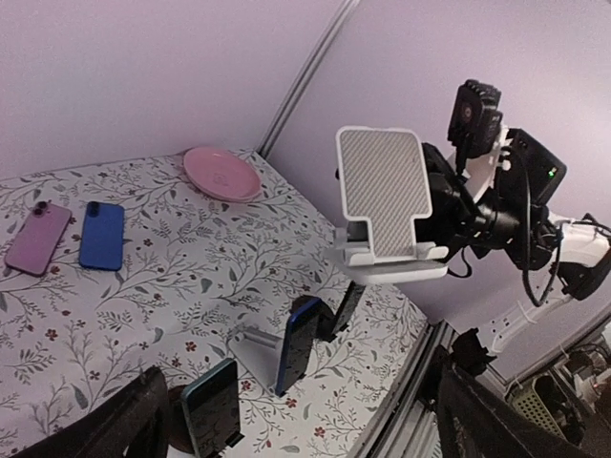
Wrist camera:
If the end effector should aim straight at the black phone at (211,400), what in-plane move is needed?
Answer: left: 90 mm / down: 188 mm
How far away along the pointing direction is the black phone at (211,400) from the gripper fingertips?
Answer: 115 mm
